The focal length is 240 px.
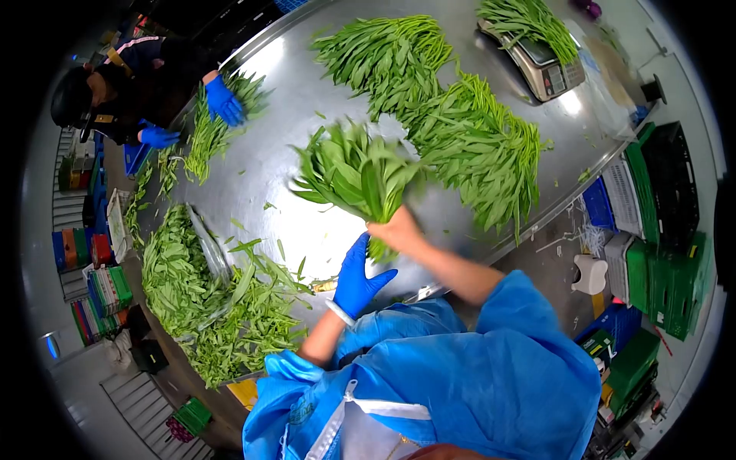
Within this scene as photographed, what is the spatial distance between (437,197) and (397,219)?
26.0cm

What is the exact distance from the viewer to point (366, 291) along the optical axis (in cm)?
40.0

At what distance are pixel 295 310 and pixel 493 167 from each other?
69.0 cm

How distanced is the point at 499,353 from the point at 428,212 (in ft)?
1.46

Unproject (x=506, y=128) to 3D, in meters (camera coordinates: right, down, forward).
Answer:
(0.385, -0.300, 0.555)

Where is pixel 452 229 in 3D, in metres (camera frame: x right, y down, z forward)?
(0.212, -0.007, 0.603)

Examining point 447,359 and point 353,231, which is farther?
point 353,231

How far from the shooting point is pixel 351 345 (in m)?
0.40

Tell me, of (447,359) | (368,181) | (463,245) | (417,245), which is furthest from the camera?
(463,245)

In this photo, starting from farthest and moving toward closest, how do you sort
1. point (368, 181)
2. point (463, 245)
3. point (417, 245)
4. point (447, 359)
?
point (463, 245) → point (417, 245) → point (368, 181) → point (447, 359)

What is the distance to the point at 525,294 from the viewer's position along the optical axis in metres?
0.31

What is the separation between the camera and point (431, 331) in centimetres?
40.3

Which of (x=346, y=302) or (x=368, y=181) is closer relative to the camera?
(x=368, y=181)

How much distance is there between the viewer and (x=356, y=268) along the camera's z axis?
1.373ft

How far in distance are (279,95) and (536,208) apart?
84.6 centimetres

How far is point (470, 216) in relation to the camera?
1.923 feet

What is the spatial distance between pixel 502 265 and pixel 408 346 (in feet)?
3.88

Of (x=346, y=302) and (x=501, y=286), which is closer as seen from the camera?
(x=501, y=286)

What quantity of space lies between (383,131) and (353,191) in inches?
13.66

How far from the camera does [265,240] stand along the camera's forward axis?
66.6 cm

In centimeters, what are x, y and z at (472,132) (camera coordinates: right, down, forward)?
(23.8, -23.8, 49.0)

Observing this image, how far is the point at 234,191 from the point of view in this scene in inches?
25.98

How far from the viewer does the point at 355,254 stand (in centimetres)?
43.4
